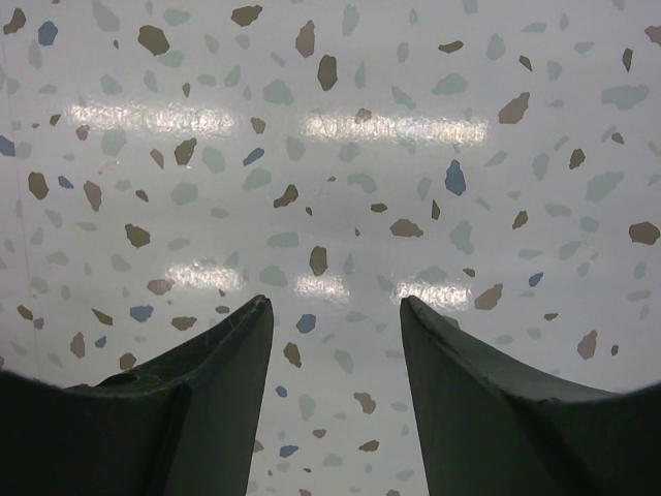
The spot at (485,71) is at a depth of 24 cm.
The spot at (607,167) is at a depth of 25 cm.
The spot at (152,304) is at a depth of 29 cm.
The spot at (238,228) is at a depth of 27 cm.
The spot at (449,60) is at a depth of 24 cm.
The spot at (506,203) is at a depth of 26 cm.
